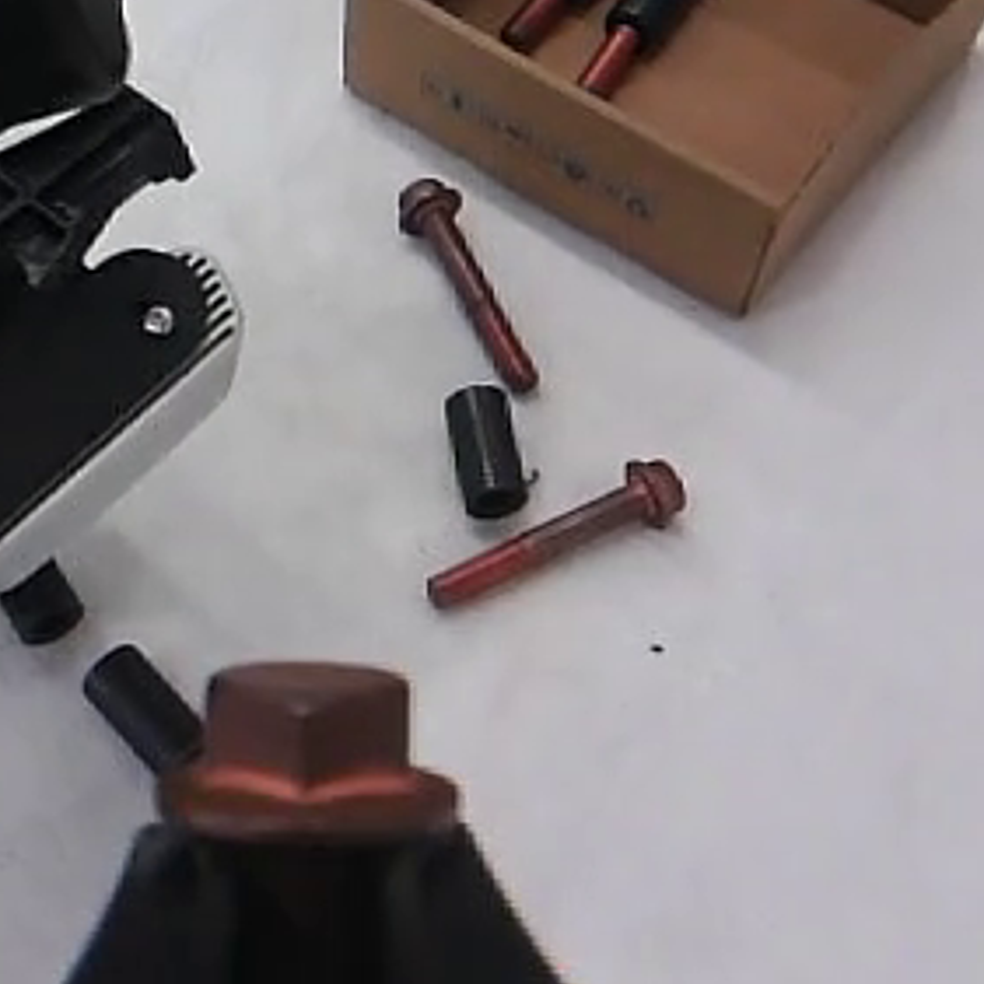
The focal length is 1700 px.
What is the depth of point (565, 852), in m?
0.42
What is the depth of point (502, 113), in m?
0.50
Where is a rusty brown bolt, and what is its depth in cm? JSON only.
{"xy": [309, 744], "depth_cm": 10.5}
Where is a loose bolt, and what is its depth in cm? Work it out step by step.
Location: (470, 285)
Edges: (417, 180), (506, 386)
Apparent size = √((506 − 417)² + (386 − 180)²) = 224 px
Real size ≈ 6.7 cm
Depth = focal length × real size / apparent size = 1700 × 6.7 / 224 = 50.8 cm
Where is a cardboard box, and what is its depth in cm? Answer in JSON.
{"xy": [558, 120], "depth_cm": 48.8}
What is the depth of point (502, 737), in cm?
43.2
